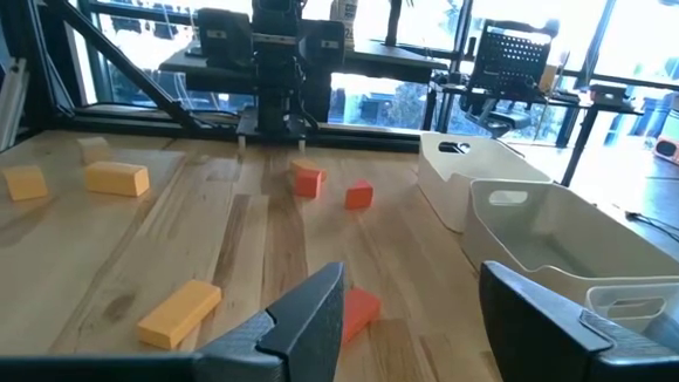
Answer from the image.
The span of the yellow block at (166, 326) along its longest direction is six centimetres.
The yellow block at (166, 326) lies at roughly twenty-eight centimetres from the camera.
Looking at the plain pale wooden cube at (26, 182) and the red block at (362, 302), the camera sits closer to the red block.
